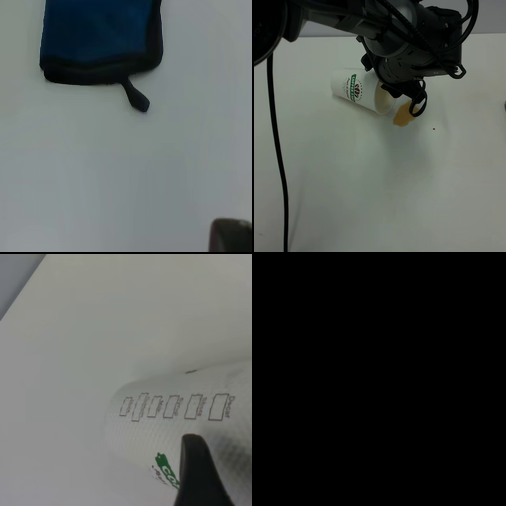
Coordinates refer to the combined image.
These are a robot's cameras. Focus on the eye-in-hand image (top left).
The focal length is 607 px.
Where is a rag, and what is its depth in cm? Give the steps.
Position in the image: (101, 29)
Endpoints: (42, 36), (162, 49)
Apparent size = sqrt((162 - 42)^2 + (49 - 36)^2) = 121 px
Real size: about 11.5 cm
Distance from the camera = focal length * real size / apparent size = 607 * 11.5 / 121 = 57.7 cm
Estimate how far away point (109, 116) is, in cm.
54.9
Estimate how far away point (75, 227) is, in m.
0.496
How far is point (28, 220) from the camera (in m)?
0.500
